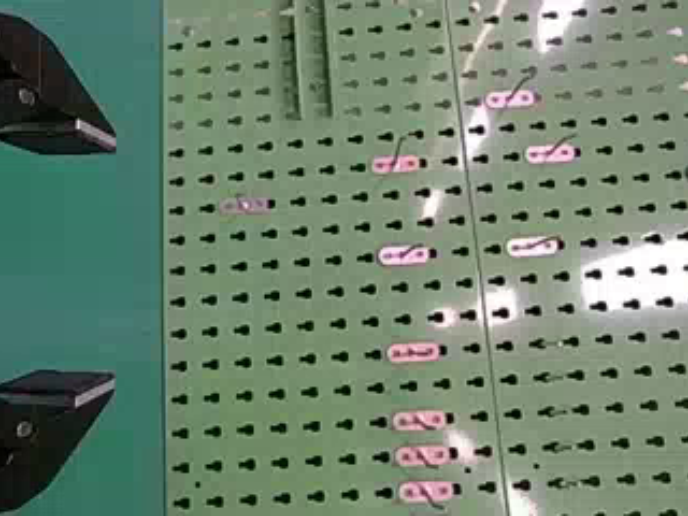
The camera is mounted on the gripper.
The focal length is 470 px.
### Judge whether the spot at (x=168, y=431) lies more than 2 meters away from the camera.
No

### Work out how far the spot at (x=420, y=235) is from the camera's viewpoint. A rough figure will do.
75 centimeters

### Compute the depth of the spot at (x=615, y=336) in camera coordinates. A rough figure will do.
72 centimeters

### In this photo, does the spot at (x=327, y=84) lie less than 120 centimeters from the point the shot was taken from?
Yes

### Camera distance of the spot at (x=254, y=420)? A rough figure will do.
69 centimeters

